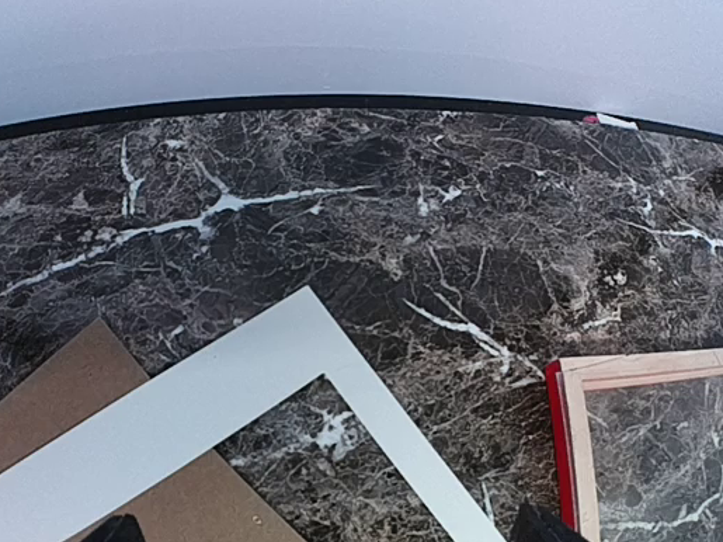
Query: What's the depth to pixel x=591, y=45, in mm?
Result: 390
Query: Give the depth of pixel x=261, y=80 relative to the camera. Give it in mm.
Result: 363
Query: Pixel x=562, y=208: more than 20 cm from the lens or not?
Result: yes
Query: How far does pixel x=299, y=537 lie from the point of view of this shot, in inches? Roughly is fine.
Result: 9
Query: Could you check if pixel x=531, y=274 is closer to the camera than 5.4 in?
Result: no
